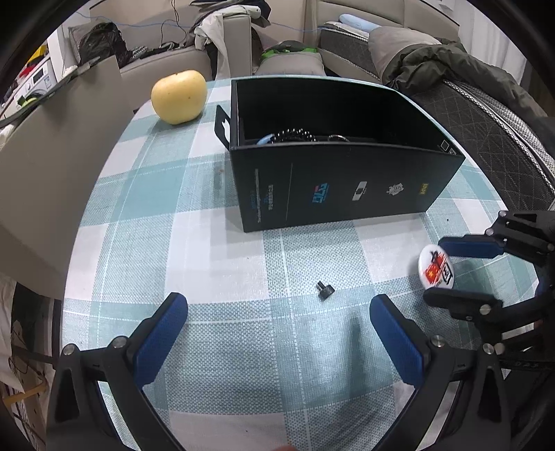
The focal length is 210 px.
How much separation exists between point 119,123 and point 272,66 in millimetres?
1181

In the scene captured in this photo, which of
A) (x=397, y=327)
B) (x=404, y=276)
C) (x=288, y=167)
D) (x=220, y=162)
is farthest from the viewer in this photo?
(x=220, y=162)

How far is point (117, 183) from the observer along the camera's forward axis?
17.9cm

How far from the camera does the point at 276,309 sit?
12.4 cm

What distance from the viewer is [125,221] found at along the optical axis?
154 millimetres

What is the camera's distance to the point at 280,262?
5.52 inches

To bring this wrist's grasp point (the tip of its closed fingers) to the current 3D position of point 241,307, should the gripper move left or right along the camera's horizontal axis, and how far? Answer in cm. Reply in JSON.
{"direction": "left", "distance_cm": 2.2}

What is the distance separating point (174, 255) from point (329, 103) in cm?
19.7

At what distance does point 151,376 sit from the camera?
0.201ft

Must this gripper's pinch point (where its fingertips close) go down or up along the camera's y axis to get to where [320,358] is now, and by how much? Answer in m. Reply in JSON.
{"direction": "down", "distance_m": 0.036}

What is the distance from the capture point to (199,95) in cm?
20.7

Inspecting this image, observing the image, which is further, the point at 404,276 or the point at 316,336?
the point at 404,276

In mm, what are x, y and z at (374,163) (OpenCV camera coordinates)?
(56, -42, 110)

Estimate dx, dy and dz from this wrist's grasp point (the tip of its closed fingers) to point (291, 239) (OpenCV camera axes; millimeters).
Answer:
(10, -33, 19)

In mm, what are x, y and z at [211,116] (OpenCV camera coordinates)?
(-87, -160, 243)

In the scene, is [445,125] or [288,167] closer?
[288,167]

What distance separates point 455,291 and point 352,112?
0.635 ft

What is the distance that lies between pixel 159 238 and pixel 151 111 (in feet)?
0.913

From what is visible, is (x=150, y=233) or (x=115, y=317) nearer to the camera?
(x=115, y=317)

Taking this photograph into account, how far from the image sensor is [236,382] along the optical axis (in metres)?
0.100

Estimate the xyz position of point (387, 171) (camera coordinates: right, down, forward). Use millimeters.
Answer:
(69, -41, 117)

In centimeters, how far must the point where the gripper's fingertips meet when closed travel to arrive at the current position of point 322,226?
6.0

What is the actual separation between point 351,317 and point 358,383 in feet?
0.143

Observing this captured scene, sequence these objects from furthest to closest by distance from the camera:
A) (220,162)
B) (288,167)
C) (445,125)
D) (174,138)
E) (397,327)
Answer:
(445,125), (174,138), (220,162), (288,167), (397,327)

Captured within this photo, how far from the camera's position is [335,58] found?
97.9 cm

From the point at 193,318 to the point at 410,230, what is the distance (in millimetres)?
179

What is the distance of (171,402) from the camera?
88mm
